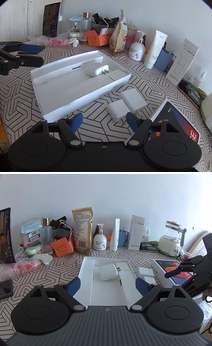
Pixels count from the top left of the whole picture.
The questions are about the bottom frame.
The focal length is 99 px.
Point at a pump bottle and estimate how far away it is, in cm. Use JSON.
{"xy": [100, 240], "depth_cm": 52.4}
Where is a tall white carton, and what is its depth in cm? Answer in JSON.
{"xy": [136, 232], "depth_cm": 57.0}
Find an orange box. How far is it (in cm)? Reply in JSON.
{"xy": [64, 248], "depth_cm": 40.9}
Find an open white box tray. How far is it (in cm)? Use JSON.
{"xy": [86, 269], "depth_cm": 31.3}
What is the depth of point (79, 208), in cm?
42.7
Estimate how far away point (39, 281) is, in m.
0.262
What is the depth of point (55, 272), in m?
0.322
